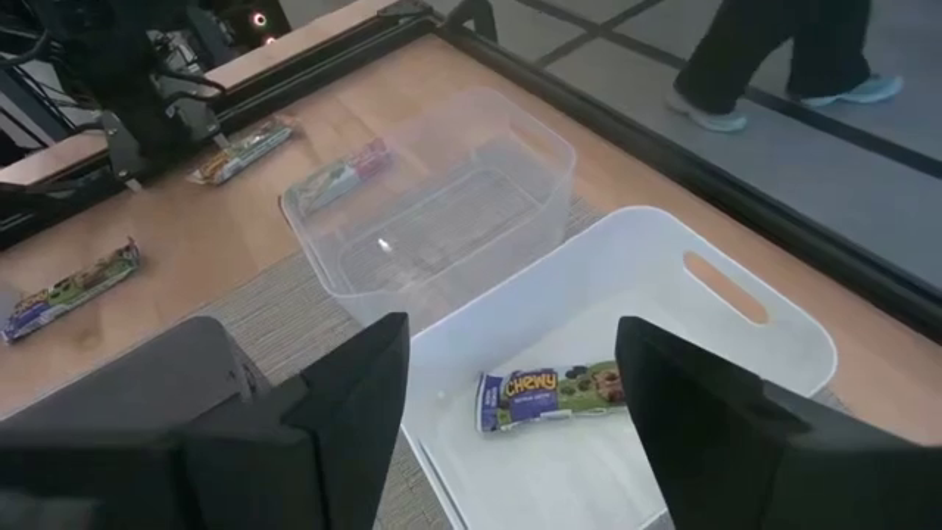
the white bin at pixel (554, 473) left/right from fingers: right: 3.9 centimetres
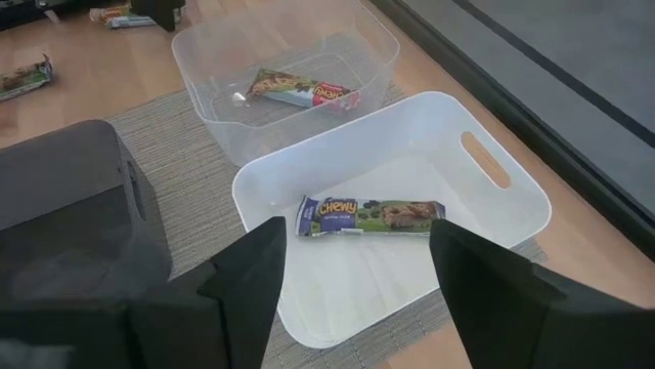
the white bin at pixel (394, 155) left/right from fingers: right: 5.7 centimetres
